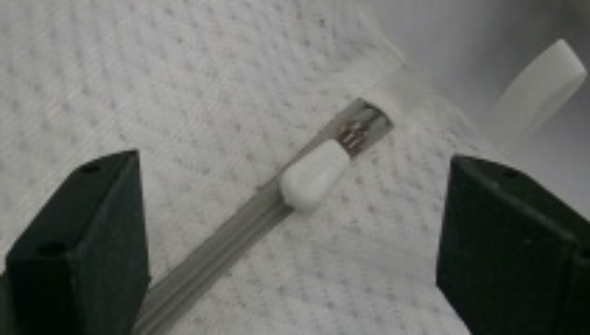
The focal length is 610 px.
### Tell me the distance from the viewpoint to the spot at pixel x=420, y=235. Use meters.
It's 0.168 meters away.

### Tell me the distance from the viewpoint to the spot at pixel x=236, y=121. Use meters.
It's 0.158 meters away.

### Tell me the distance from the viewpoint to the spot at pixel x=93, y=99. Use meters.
It's 0.141 meters away.

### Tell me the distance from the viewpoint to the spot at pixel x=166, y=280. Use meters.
It's 0.130 meters away.

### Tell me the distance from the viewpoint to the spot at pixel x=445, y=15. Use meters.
It's 0.221 meters away.

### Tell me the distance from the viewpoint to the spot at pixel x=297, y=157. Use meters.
It's 0.159 meters away.

